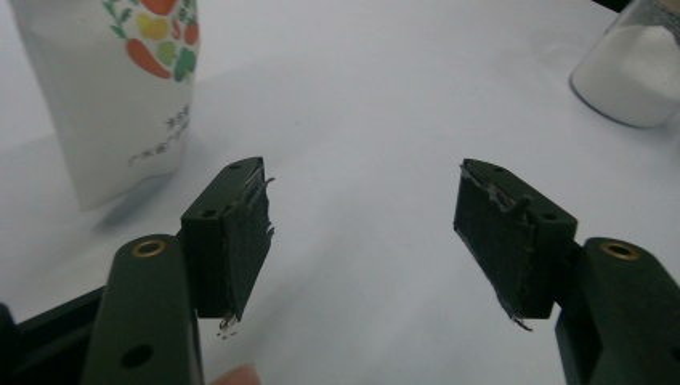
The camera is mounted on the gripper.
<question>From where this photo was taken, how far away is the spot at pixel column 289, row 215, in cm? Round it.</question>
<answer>Approx. 16 centimeters.</answer>
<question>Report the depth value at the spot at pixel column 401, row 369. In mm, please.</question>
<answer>Approx. 132 millimeters.</answer>
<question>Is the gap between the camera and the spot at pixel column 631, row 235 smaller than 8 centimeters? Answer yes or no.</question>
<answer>No.</answer>
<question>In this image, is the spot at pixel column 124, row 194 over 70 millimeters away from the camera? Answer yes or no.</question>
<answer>Yes.</answer>
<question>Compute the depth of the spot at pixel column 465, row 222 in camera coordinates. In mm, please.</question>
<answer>Approx. 103 millimeters.</answer>
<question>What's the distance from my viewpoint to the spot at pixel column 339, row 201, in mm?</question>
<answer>Approx. 176 millimeters.</answer>
